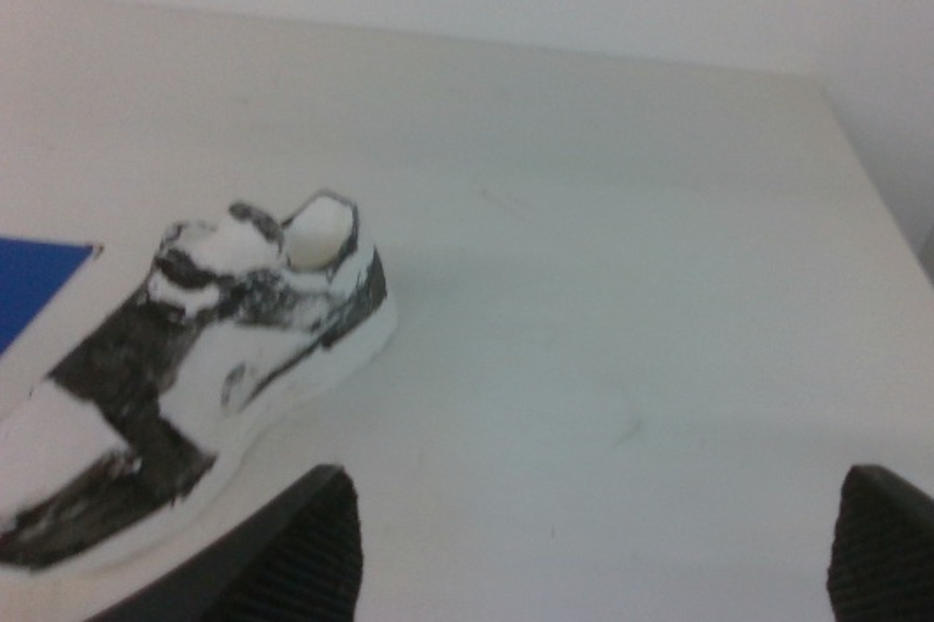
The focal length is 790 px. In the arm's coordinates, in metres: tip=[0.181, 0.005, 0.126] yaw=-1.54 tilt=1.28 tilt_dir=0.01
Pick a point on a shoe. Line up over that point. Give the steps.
Shoe: at (191, 386)
Going straight down, the gripper lands: below the picture
Error right in the picture ~ -0.119 m
Error up in the picture ~ 0.113 m
Picture right, in the arm's axes = (cos(yaw), sin(yaw)) = (cos(-1.54), sin(-1.54)) = (0.031, -1.000)
Picture up, in the arm's axes = (-sin(yaw), cos(yaw)) = (1.000, 0.031)
Move = error right * picture right + error up * picture up = -0.119 * (0.031, -1.000) + 0.113 * (1.000, 0.031) = (0.109, 0.123) m
New position = tip + move = (0.181, 0.005) + (0.109, 0.123) = (0.290, 0.128) m
Distance to move = sqrt(0.109**2 + 0.123**2) = 0.164 m
Already lined up (within 0.02 m)? 0.164 >= 0.02, so no
